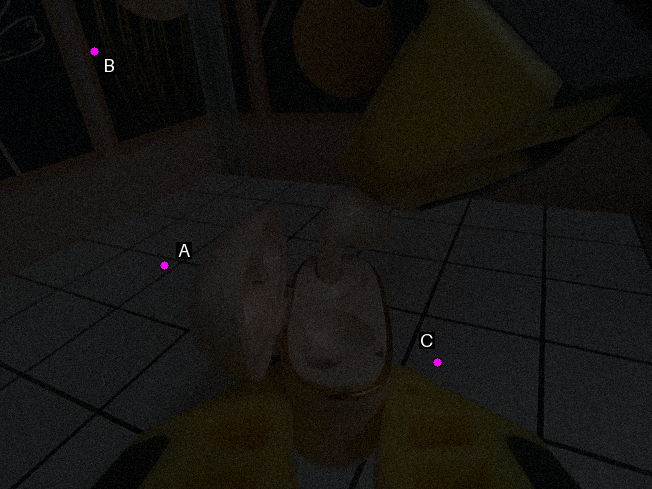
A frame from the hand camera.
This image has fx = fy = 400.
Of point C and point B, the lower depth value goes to point C.
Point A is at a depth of 49.8 centimetres.
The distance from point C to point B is 60.6 centimetres.
